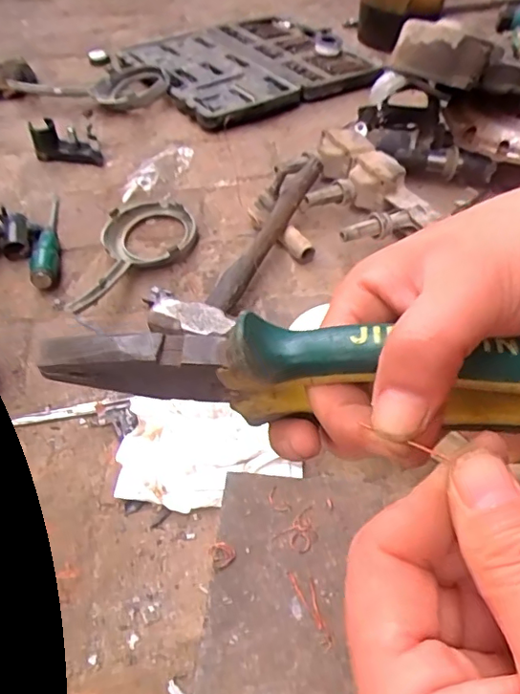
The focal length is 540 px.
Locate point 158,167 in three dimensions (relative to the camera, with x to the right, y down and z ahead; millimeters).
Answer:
(-138, -243, 739)

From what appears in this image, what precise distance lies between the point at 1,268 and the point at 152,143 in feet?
1.012

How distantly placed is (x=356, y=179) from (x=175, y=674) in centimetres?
57.9

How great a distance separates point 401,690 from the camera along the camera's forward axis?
0.115 metres

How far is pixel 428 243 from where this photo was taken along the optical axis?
0.181 m

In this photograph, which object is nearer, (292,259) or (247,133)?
(292,259)

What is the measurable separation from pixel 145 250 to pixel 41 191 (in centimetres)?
18.4

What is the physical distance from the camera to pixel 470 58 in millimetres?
652

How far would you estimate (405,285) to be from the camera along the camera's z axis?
0.184 metres

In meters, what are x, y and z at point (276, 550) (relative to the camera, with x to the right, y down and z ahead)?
(0.012, 0.141, 0.376)

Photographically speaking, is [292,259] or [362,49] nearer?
[292,259]

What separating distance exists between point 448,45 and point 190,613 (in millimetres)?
682

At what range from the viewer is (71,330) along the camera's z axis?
1.948ft

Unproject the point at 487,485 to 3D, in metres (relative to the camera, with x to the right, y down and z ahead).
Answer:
(0.056, 0.034, 0.134)

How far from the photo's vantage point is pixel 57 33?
1.031 m

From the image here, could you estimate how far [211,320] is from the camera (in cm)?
53.7

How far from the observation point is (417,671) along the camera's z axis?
117mm

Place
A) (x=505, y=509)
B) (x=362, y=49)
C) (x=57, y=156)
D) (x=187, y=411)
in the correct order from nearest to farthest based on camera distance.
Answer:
(x=505, y=509) < (x=187, y=411) < (x=57, y=156) < (x=362, y=49)

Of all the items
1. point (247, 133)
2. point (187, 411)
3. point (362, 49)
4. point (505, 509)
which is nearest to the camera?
point (505, 509)

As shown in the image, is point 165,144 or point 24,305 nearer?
point 24,305

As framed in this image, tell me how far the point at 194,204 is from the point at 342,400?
0.597 meters

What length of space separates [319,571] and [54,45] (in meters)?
1.019

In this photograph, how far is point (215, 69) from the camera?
37.02 inches
